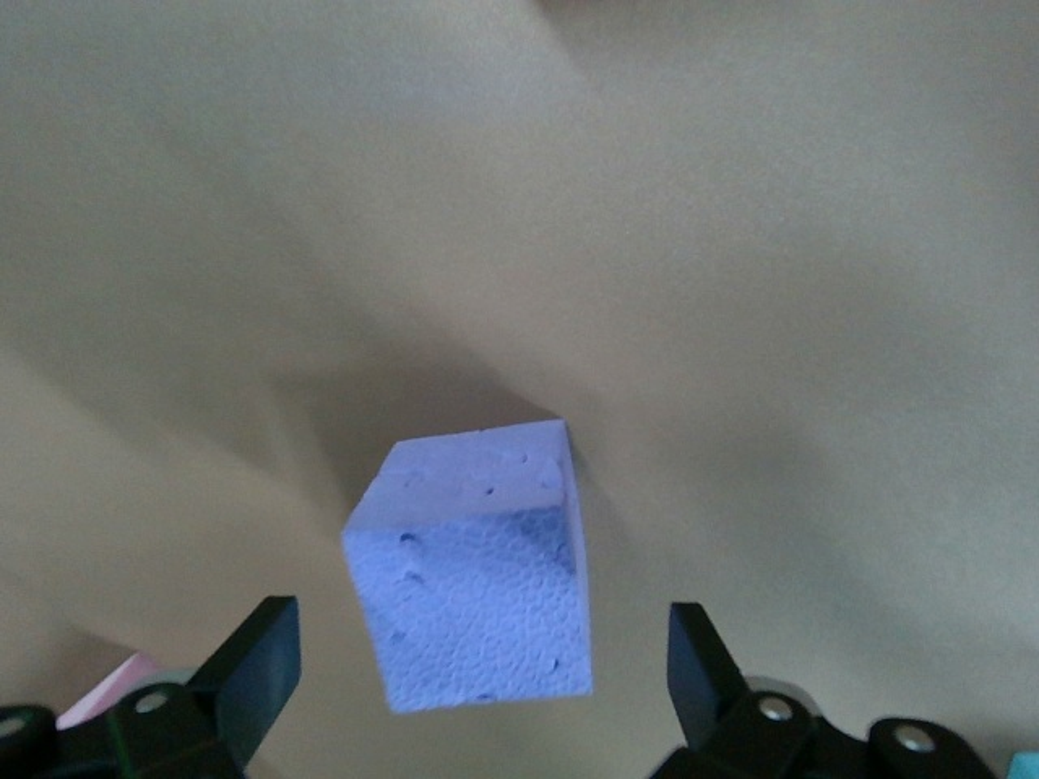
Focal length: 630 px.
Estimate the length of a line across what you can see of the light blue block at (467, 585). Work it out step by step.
Physical size ≈ 8.0 cm
Endpoints: (450, 436), (482, 702)
Apparent size = √((482 - 450)² + (702 - 436)²) = 268 px
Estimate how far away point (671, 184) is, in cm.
18.5
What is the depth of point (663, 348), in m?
0.202
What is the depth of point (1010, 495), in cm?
21.5
